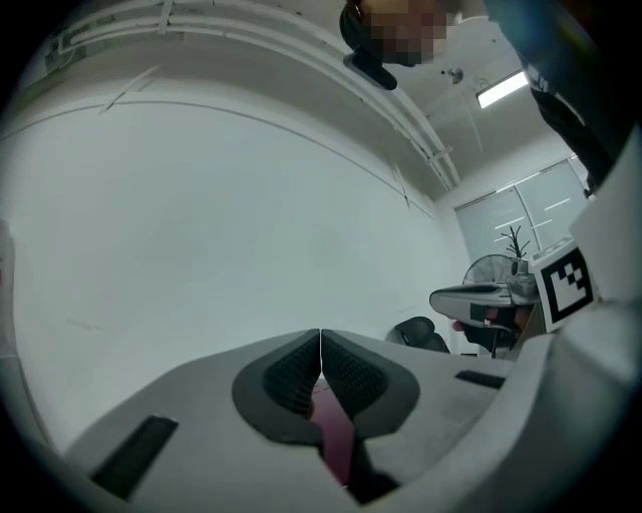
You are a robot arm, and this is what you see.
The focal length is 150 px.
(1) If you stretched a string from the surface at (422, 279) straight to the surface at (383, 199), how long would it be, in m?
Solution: ~0.748 m
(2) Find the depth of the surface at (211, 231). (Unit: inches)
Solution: About 17.2 in.
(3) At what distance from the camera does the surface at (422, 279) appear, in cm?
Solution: 115.1 cm from the camera.
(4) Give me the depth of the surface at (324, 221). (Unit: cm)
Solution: Around 71.3 cm.
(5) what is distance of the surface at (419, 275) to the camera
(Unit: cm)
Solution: The camera is 113.0 cm from the surface at (419, 275).
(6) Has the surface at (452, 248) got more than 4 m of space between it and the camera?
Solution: nope
